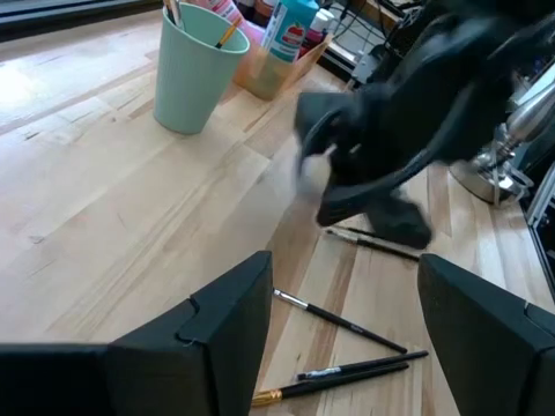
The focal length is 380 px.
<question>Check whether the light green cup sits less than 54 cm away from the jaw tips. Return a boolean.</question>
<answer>True</answer>
